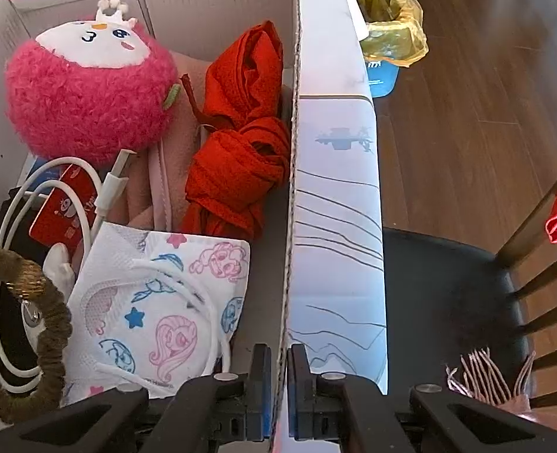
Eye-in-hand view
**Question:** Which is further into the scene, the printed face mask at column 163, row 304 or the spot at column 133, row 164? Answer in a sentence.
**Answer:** The spot at column 133, row 164 is further away.

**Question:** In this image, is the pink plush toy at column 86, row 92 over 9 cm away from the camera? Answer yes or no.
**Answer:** Yes.

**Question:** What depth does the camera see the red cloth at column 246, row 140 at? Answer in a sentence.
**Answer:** The camera is 19.6 cm from the red cloth at column 246, row 140.

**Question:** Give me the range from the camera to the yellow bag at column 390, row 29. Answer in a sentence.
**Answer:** I'd say 101.0 cm.

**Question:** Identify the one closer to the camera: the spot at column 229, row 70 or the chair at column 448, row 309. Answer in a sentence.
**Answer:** Pretty sure it's the spot at column 229, row 70.

